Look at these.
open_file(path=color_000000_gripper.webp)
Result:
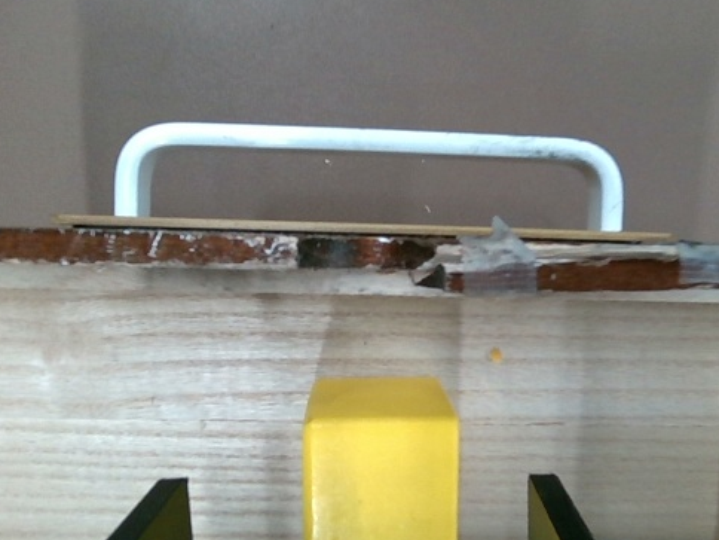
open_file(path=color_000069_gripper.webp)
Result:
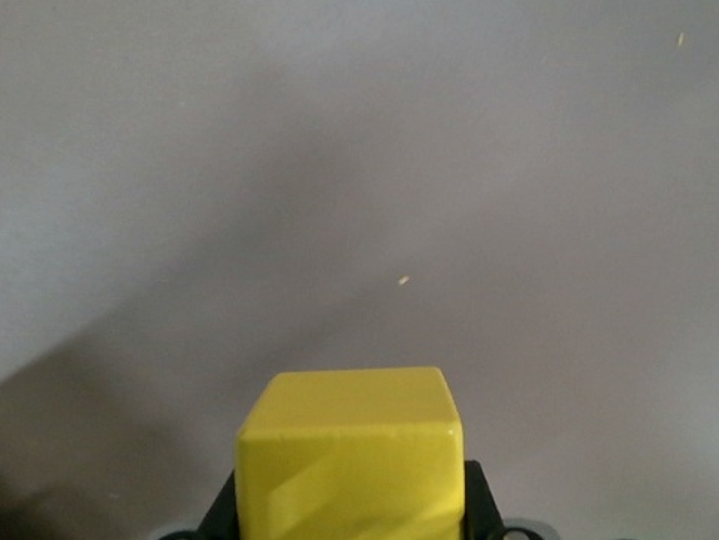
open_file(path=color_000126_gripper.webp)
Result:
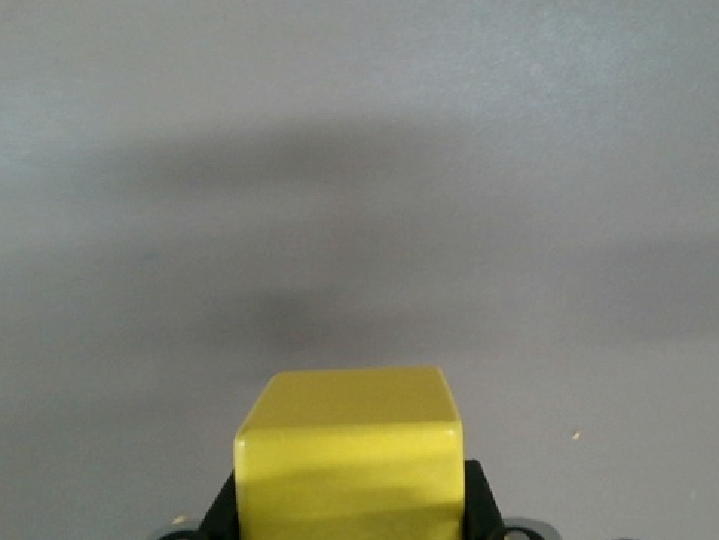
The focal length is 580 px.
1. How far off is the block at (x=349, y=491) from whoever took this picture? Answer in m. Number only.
0.124
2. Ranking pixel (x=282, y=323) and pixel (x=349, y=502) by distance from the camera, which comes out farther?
pixel (x=282, y=323)
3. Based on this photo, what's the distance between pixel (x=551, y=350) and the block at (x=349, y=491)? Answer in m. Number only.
0.217
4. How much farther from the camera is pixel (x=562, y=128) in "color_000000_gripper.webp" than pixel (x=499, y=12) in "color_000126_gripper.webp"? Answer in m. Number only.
0.048
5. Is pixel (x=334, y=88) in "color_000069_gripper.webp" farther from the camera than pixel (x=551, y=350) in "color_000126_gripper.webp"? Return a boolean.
True
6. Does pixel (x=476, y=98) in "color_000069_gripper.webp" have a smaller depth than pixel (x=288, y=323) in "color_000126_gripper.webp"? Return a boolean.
False
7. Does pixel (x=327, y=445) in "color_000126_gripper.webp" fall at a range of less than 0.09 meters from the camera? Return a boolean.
False
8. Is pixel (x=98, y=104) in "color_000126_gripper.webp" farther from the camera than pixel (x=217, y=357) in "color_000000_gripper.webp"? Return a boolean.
True
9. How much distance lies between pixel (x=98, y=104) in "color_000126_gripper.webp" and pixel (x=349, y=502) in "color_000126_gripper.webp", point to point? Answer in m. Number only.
0.258
